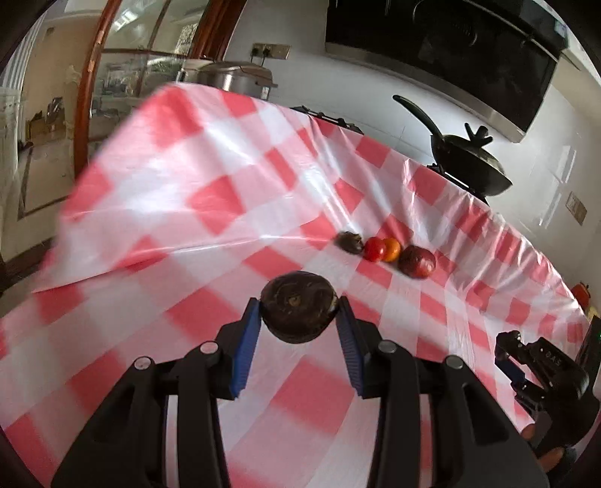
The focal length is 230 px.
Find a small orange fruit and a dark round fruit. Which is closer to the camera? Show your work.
Small orange fruit: at (393, 248), depth ≈ 36.5 cm
Dark round fruit: at (299, 302), depth ≈ 11.3 cm
Comparison: 11.3 < 36.5
Closer: dark round fruit
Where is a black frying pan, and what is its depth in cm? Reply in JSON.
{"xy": [462, 158], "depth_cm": 47.2}
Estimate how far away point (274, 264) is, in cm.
28.0
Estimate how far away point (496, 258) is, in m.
0.322
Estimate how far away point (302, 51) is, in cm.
86.1
